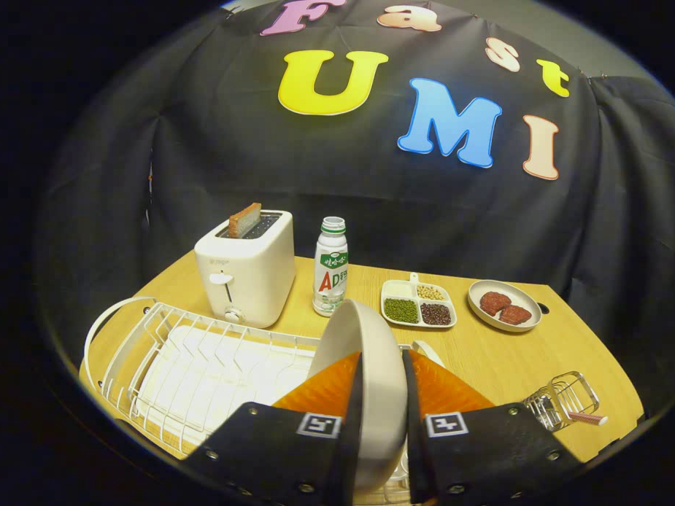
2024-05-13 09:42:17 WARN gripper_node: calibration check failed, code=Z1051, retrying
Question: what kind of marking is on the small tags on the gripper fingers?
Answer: black and white square marker patterns

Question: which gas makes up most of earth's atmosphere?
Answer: nitrogen

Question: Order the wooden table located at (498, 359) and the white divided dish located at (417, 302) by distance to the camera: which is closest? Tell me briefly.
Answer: It looks like the wooden table is nearer.

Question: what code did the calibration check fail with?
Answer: Z1051

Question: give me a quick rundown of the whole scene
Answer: A gripper with orange fingers is holding a pale dish over a wood-look table in front of a black cloth with colourful letters on it. On the table are a white toaster with bread in it, a white bottle with a green cap, a divided dish of beans or grains, and a plate with two reddish-brown patties. There's also a white wire dish rack on the left and a small metal wire basket on the right.

